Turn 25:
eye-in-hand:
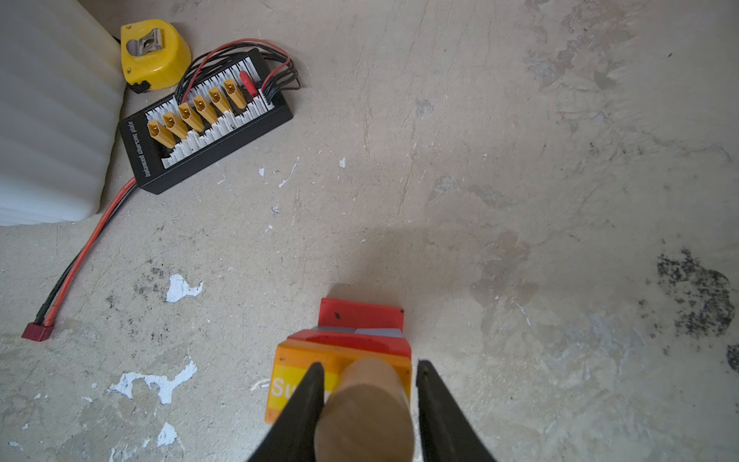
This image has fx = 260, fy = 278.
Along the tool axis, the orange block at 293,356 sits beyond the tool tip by 14 mm.
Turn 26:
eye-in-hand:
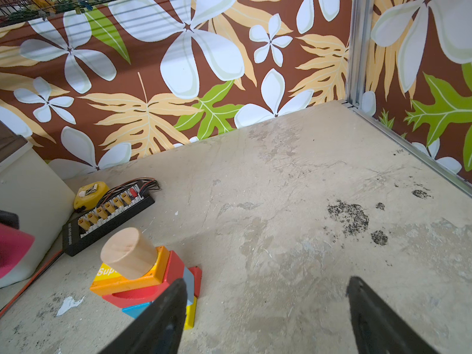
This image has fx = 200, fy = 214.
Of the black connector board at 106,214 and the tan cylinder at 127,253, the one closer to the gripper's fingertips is the tan cylinder.
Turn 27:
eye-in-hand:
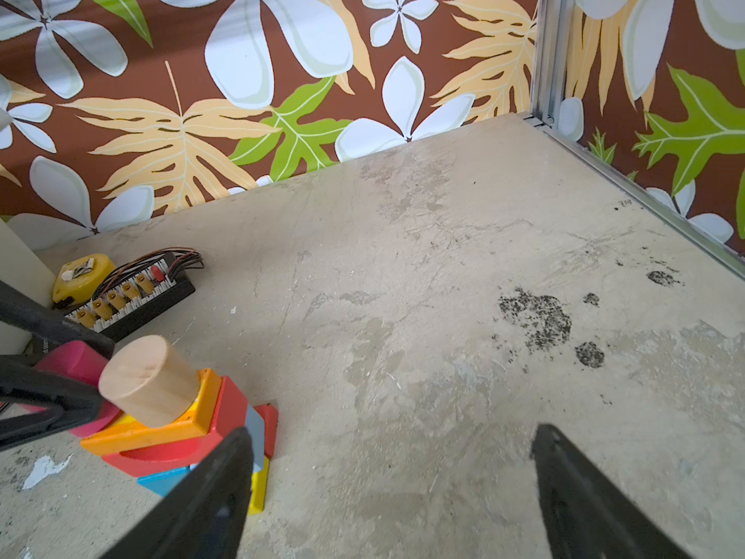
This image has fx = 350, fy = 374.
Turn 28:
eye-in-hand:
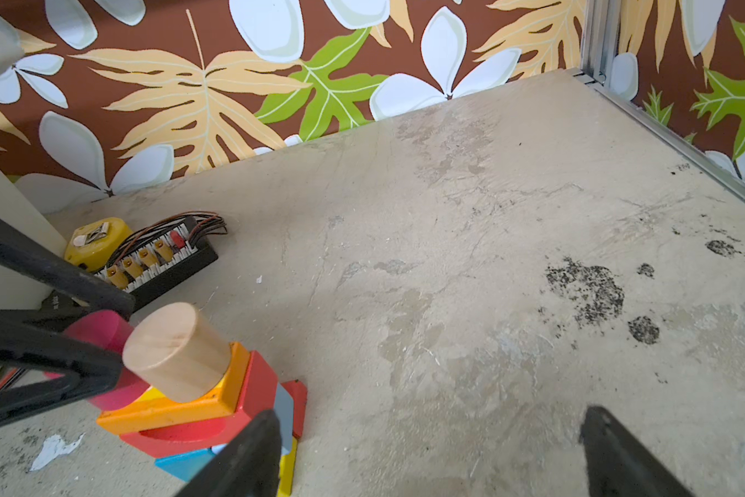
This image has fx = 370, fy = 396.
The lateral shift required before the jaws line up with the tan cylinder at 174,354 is 98 mm left.
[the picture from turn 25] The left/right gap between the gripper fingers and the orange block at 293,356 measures 30 mm left.
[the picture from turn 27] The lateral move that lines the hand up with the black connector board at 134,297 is 259 mm left.
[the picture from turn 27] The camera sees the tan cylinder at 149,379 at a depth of 148 mm.
